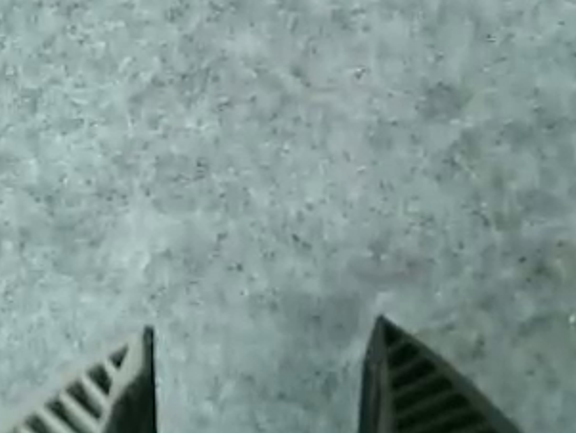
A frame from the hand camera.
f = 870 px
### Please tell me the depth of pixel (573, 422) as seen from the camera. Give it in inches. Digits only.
5.9

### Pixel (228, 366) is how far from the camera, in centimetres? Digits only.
15.9

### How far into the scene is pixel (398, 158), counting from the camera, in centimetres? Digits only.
17.0

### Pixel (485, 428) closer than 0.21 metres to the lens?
Yes.

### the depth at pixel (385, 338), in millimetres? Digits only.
127

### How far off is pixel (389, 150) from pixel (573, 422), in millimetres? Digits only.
58

